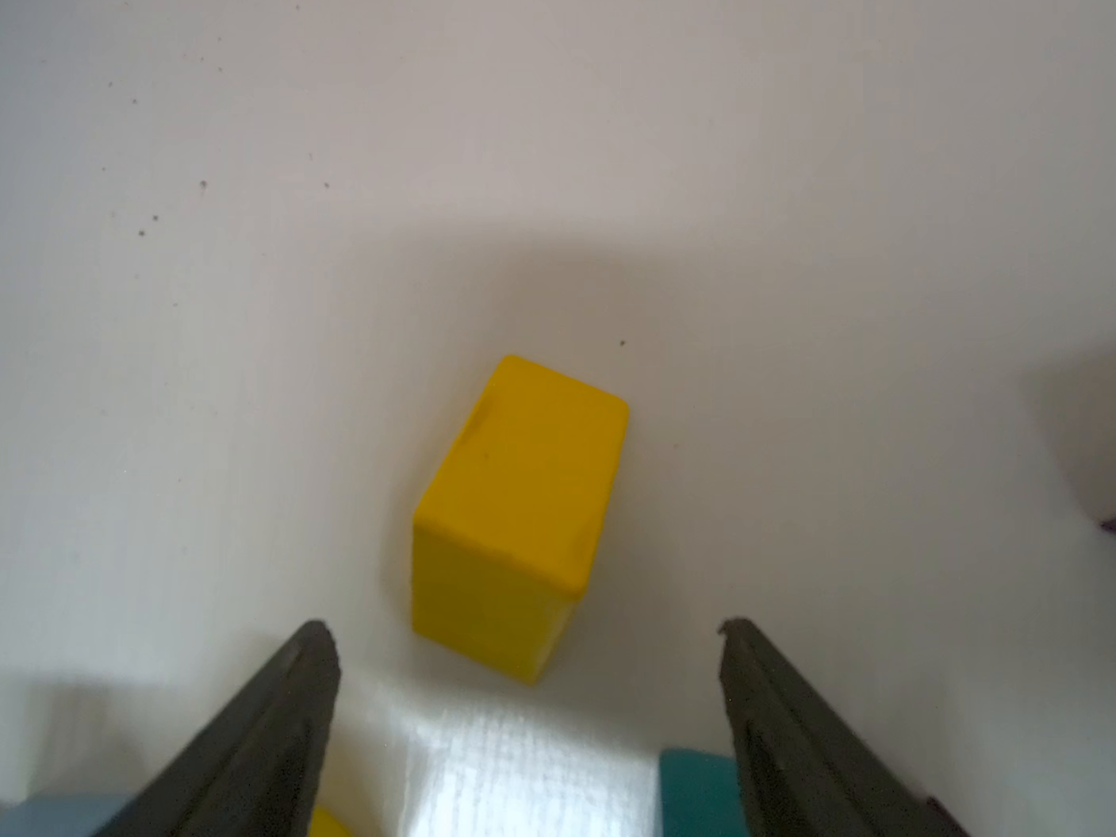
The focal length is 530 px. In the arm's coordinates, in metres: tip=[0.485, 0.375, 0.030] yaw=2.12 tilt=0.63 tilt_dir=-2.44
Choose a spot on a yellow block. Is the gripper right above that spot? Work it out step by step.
Yellow block: pixel (518, 511)
Where the gripper would land: (525, 645)
Offset right in the picture ≈ 0.001 m
Offset up in the picture ≈ 0.024 m
Picture right, in the arm's axes = (cos(yaw), sin(yaw)) = (cos(2.12), sin(2.12)) = (-0.522, 0.853)
Picture up, in the arm's axes = (-sin(yaw), cos(yaw)) = (-0.853, -0.522)
Move = offset right × picture right + offset up × picture up = 0.001 × (-0.522, 0.853) + 0.024 × (-0.853, -0.522) = (-0.021, -0.012) m
Goal = tip + move = (0.485, 0.375) + (-0.021, -0.012) = (0.464, 0.363) m
Length of the move = √((-0.021)² + (-0.012)²) = 0.024 m
Lined up (within 0.02 m)? 0.024 ≥ 0.02, so no
